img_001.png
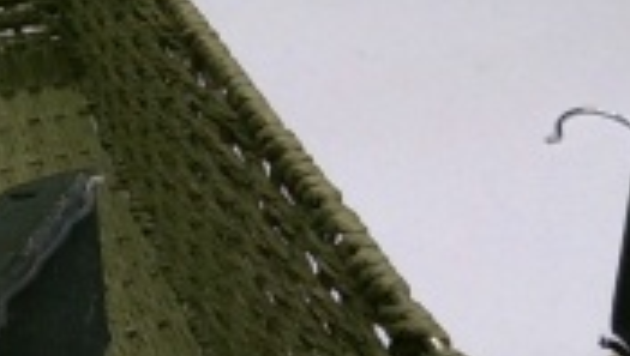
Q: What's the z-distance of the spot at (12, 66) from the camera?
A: 36.9 cm
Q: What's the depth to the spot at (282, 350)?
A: 19.9 cm
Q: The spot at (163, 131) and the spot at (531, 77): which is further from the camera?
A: the spot at (531, 77)
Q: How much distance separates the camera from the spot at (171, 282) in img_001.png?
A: 28.4 cm
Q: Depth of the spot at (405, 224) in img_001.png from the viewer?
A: 33.0 cm
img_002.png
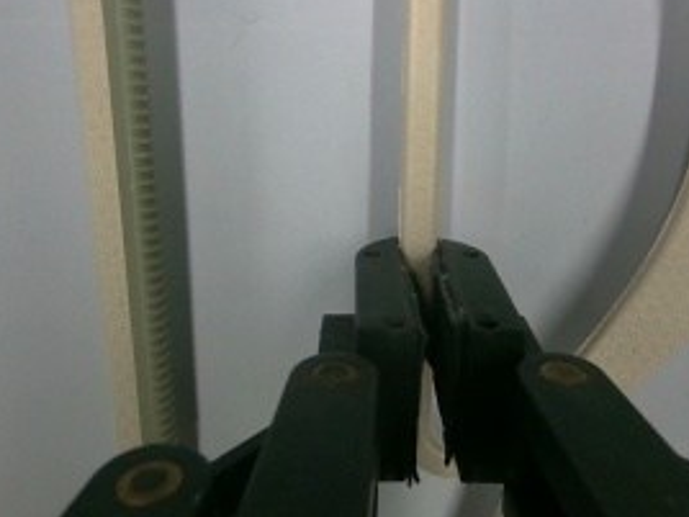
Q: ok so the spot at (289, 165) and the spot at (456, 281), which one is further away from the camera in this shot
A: the spot at (289, 165)
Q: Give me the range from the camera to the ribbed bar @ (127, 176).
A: 9.1 cm
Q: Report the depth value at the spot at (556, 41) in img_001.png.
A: 45.8 cm
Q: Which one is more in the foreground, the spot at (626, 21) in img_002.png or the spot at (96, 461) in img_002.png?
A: the spot at (626, 21) in img_002.png
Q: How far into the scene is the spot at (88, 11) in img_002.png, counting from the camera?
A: 8.3 cm
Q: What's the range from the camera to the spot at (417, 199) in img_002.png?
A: 8.8 cm
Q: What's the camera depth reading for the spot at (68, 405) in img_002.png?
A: 11.8 cm
